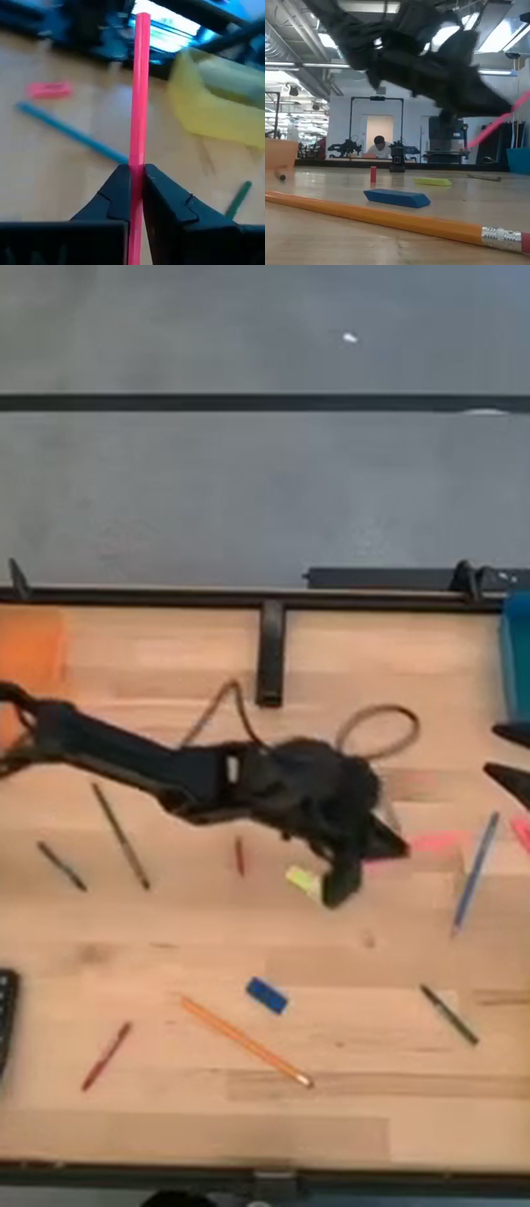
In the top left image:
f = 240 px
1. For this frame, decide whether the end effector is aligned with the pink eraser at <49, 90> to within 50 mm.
no
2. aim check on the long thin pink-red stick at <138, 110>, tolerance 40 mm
yes
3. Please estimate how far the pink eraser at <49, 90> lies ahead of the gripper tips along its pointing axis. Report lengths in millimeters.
185 mm
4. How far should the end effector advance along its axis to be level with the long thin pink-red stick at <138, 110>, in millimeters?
14 mm
